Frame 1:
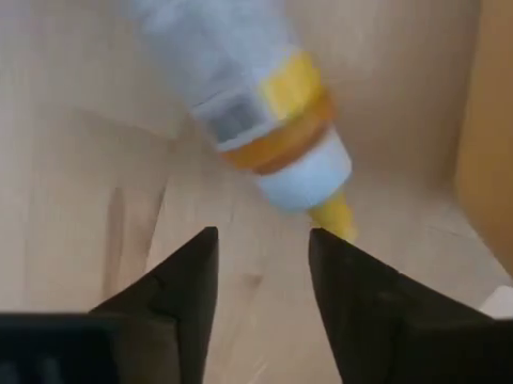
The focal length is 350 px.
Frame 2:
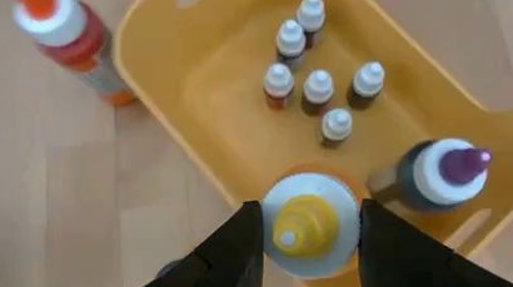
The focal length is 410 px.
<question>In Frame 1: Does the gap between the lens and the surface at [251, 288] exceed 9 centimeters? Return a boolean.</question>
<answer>True</answer>
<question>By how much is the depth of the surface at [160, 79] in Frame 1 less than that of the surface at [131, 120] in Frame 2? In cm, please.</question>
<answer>17.4 centimeters.</answer>
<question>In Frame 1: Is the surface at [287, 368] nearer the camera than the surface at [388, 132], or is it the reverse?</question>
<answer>The surface at [388, 132].</answer>
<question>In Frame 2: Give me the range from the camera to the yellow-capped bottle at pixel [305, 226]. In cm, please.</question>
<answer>9.4 centimeters.</answer>
